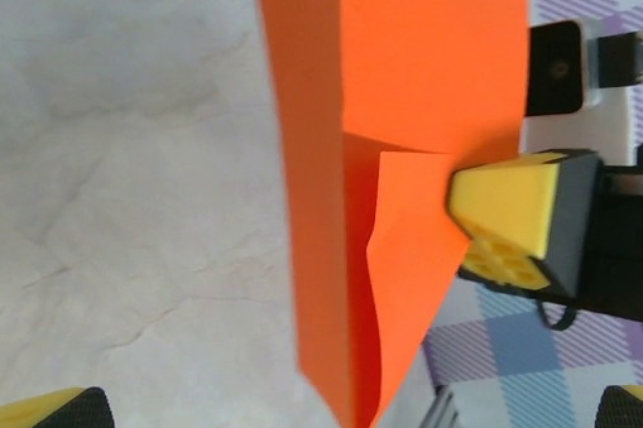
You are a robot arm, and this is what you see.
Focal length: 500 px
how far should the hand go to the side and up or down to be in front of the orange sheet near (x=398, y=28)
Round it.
Right 2cm and up 6cm
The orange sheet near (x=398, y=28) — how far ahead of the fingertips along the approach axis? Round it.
10cm
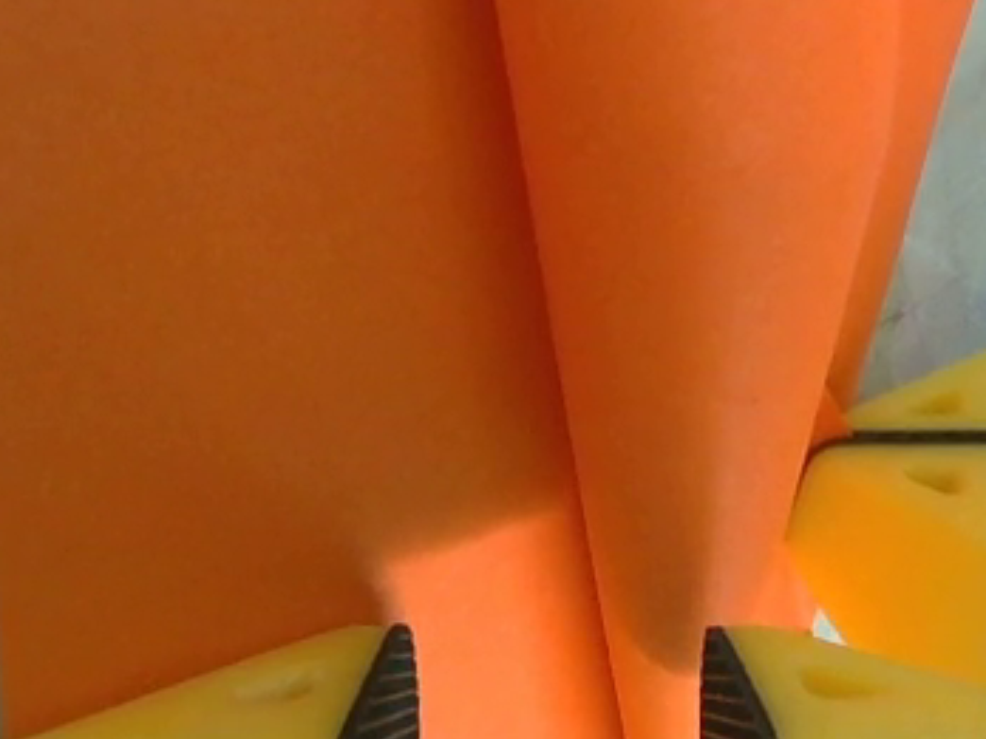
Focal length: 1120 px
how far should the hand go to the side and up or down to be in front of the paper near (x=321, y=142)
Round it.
Left 2cm and up 5cm
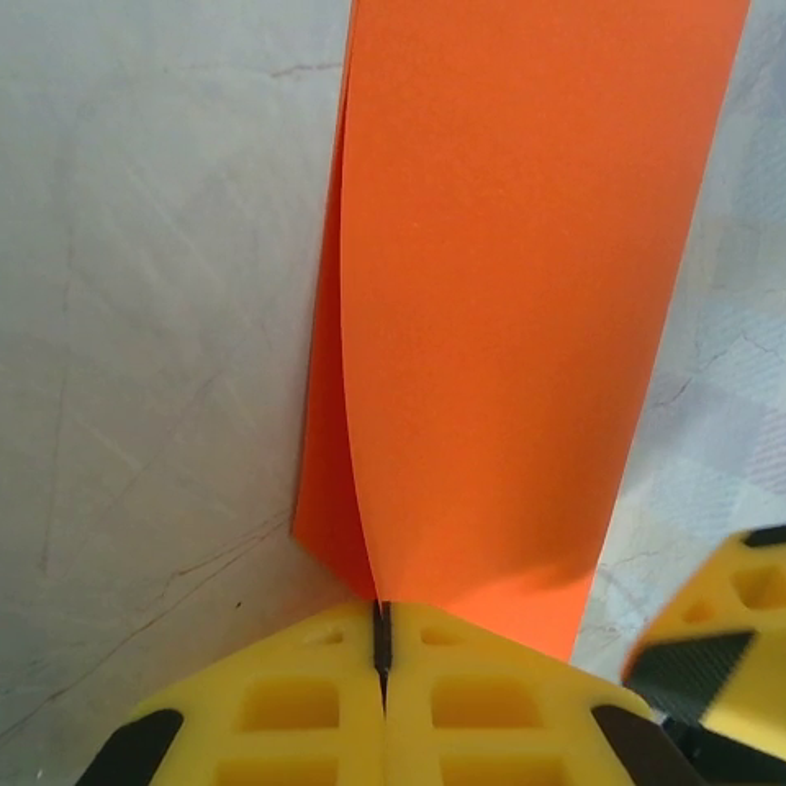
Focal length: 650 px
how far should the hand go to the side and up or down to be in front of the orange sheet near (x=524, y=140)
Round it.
Right 2cm and up 6cm
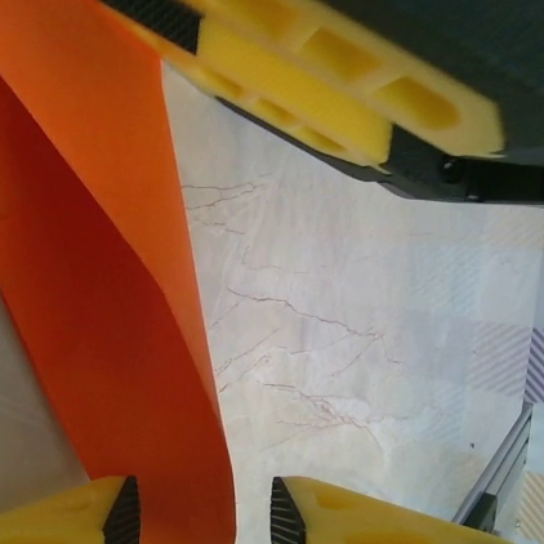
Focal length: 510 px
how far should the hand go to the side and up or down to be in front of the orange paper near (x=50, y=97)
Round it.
Left 2cm and up 7cm
